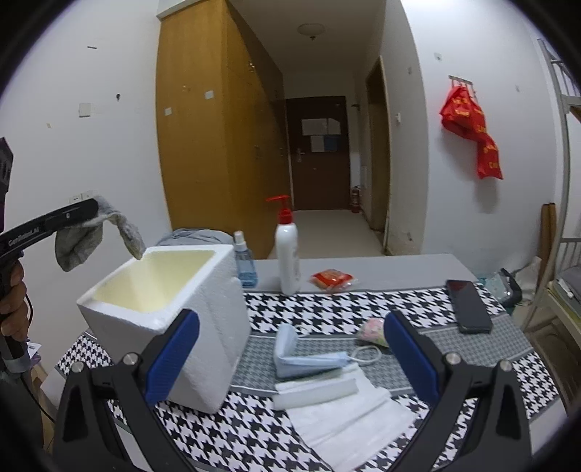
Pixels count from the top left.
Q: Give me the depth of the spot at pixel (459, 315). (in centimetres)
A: 30.8 centimetres
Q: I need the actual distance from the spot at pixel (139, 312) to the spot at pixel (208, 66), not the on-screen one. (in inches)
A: 65.4 inches
